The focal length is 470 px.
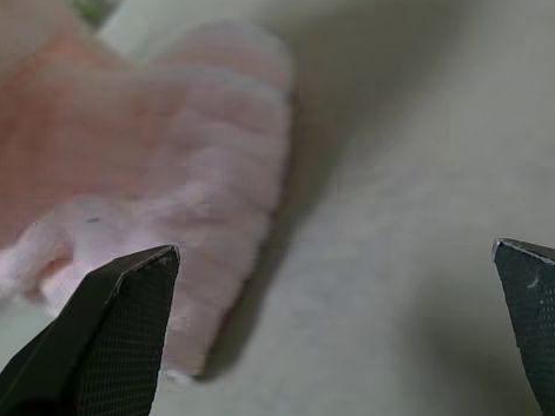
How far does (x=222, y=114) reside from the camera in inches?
6.42

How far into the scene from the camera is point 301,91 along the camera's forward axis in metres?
0.189

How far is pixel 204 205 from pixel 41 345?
9.0 centimetres

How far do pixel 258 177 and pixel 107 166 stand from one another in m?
0.055

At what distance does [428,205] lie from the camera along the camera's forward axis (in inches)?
5.02

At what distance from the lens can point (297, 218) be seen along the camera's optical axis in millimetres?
155

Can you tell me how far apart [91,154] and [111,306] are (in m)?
0.115

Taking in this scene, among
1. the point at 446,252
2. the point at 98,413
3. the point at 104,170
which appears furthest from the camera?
the point at 104,170

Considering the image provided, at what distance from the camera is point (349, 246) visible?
0.451ft

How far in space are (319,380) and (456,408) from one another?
36 millimetres

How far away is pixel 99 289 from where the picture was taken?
2.83 inches

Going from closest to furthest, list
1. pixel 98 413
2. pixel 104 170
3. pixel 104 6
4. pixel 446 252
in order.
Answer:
pixel 98 413 → pixel 446 252 → pixel 104 170 → pixel 104 6

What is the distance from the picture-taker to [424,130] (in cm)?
14.4

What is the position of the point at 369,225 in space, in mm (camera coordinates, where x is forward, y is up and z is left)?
(137, -5, -27)

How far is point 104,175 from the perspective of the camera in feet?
0.551

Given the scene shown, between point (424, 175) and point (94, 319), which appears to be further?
point (424, 175)

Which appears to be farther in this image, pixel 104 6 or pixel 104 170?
pixel 104 6

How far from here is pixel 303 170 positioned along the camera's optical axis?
16.5 cm

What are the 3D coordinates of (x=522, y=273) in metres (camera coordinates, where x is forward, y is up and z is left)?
(0.087, -0.013, -0.047)

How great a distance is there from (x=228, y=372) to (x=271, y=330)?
0.019 meters

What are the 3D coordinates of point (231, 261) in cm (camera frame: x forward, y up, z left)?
(15.3, -1.7, 1.5)

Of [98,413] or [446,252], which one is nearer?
[98,413]

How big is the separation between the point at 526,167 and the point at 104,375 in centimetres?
10.7
